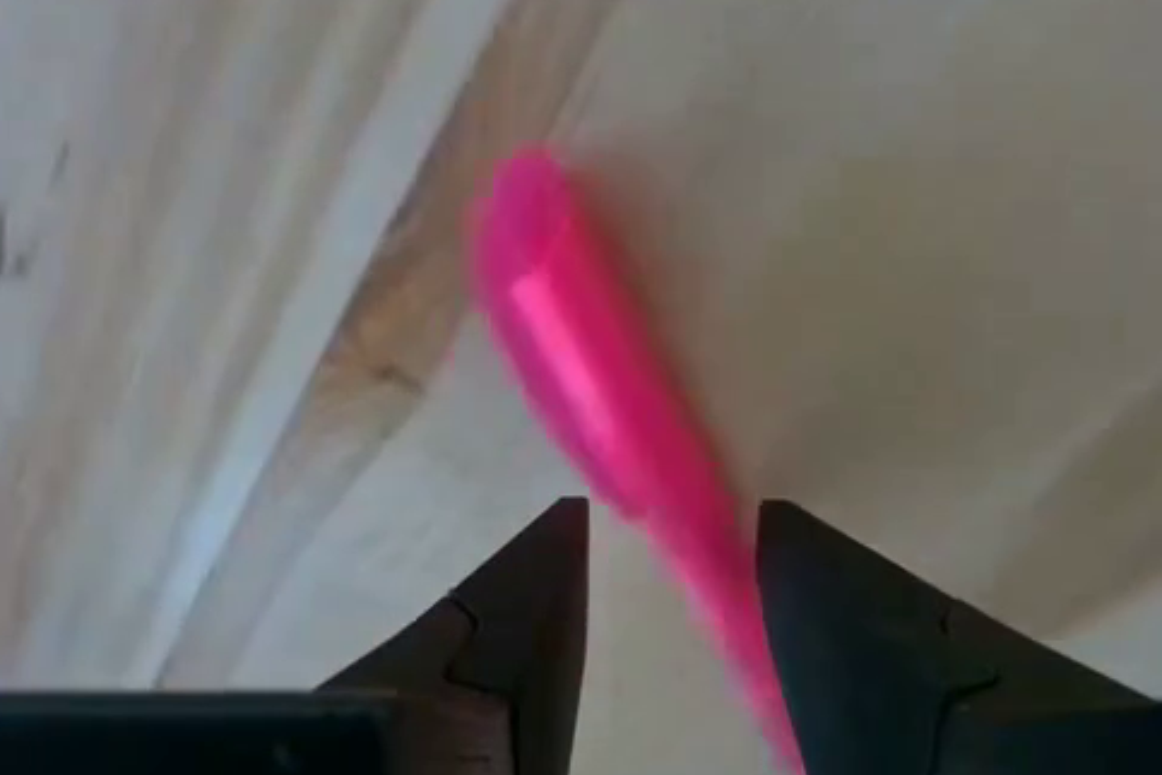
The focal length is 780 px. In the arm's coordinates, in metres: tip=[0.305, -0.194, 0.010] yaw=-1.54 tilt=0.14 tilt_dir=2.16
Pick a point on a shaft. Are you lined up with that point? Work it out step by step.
Shaft: pixel (708, 566)
Spot straight below the gripper: (688, 519)
Offset right in the picture ≈ 0.003 m
Offset up in the picture ≈ -0.009 m
Picture right, in the arm's axes = (cos(yaw), sin(yaw)) = (cos(-1.54), sin(-1.54)) = (0.031, -1.000)
Picture up, in the arm's axes = (-sin(yaw), cos(yaw)) = (1.000, 0.031)
Move = offset right × picture right + offset up × picture up = 0.003 × (0.031, -1.000) + (-0.009) × (1.000, 0.031) = (-0.009, -0.003) m
New position = tip + move = (0.305, -0.194) + (-0.009, -0.003) = (0.296, -0.197) m
Length of the move = √((-0.009)² + (-0.003)²) = 0.009 m
Lined up (within 0.02 m)? 0.009 < 0.02, so yes
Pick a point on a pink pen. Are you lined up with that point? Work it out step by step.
Pink pen: pixel (571, 379)
Spot straight below the gripper: (688, 519)
Offset right in the picture ≈ -0.016 m
Offset up in the picture ≈ 0.023 m
Picture right, in the arm's axes = (cos(yaw), sin(yaw)) = (cos(-1.54), sin(-1.54)) = (0.031, -1.000)
Picture up, in the arm's axes = (-sin(yaw), cos(yaw)) = (1.000, 0.031)
Move = offset right × picture right + offset up × picture up = -0.016 × (0.031, -1.000) + 0.023 × (1.000, 0.031) = (0.023, 0.017) m
New position = tip + move = (0.305, -0.194) + (0.023, 0.017) = (0.328, -0.177) m
Length of the move = √(0.023² + 0.017²) = 0.029 m
Lined up (within 0.02 m)? 0.029 ≥ 0.02, so no
